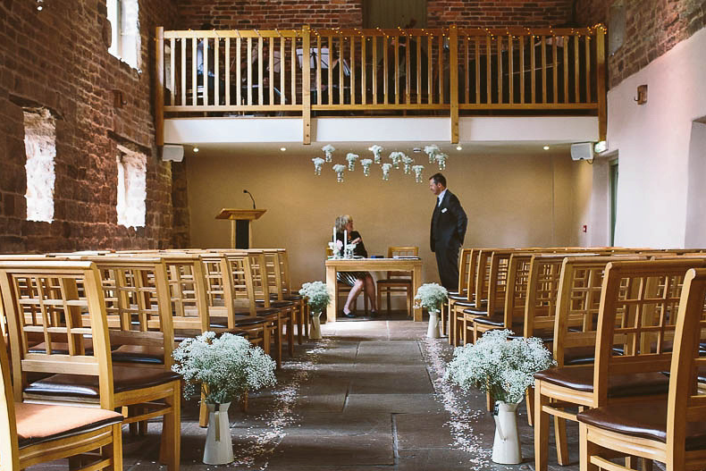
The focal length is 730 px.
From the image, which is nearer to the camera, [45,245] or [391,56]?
[45,245]

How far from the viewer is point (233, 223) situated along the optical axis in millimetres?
9519

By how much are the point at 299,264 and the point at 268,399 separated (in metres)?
7.23

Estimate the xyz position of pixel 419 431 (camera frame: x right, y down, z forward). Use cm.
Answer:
(34, 98, 367)

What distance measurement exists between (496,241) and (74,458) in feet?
31.3

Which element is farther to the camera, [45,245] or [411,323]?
[411,323]

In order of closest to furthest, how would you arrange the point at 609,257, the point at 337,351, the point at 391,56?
the point at 609,257, the point at 337,351, the point at 391,56

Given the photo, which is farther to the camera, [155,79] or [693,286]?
[155,79]

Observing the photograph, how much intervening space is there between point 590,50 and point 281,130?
4.30 m

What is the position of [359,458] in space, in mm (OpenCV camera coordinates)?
(30, 975, 3196)

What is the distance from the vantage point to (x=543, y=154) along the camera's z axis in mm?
11519

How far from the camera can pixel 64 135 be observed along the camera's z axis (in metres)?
7.19

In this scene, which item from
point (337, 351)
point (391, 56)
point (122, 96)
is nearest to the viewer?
point (337, 351)

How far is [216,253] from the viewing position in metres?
5.28

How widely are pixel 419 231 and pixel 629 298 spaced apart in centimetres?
927

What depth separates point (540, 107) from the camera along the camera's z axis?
30.8 feet

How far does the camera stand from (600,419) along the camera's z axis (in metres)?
1.98

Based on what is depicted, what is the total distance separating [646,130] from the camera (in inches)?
318

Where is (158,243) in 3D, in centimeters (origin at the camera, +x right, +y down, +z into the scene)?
(-265, 11, 1002)

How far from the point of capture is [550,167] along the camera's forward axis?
11581 millimetres

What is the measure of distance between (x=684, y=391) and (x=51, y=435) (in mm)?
1605

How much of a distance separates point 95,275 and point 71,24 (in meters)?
5.93

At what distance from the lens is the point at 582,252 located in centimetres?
479
